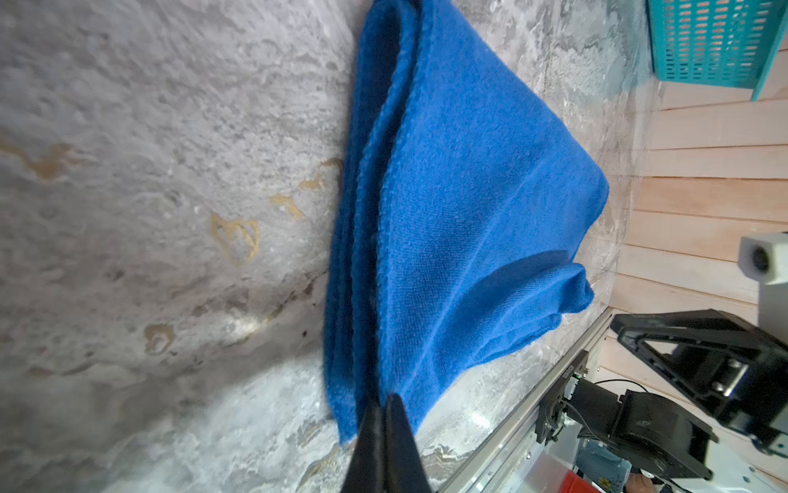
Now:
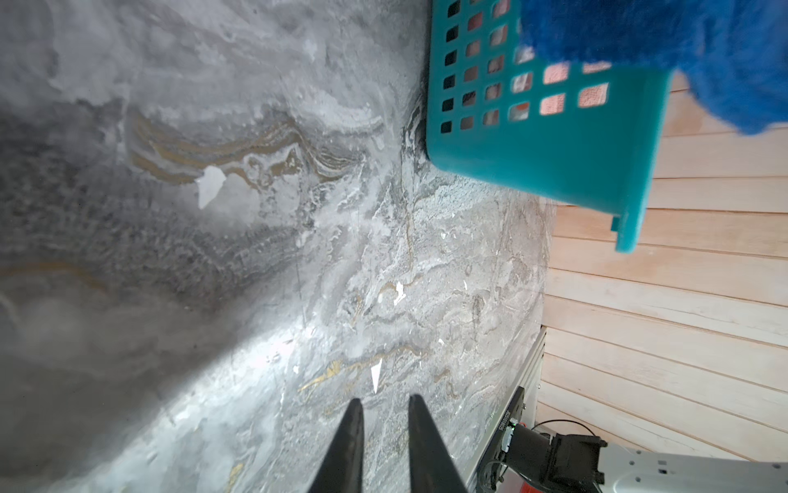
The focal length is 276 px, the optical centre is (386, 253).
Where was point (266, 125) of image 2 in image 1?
out of view
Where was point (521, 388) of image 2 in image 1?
[585, 351]
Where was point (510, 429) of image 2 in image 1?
[574, 380]
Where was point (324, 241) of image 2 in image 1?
[506, 25]
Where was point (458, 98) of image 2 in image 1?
out of view
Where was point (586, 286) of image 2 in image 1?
[667, 265]
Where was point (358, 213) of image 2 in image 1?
[526, 20]
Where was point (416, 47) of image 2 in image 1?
out of view
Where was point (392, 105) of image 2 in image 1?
out of view
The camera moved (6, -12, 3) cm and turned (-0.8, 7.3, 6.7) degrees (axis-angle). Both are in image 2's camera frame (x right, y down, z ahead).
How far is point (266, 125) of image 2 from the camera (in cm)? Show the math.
Match in image 1: out of view, so can't triangulate
Estimated depth ~ 9.8 cm
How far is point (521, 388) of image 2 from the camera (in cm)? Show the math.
Match in image 1: (585, 351)
Lens distortion: small, but non-square pixels can throw off triangulation
Estimated depth ~ 52.1 cm
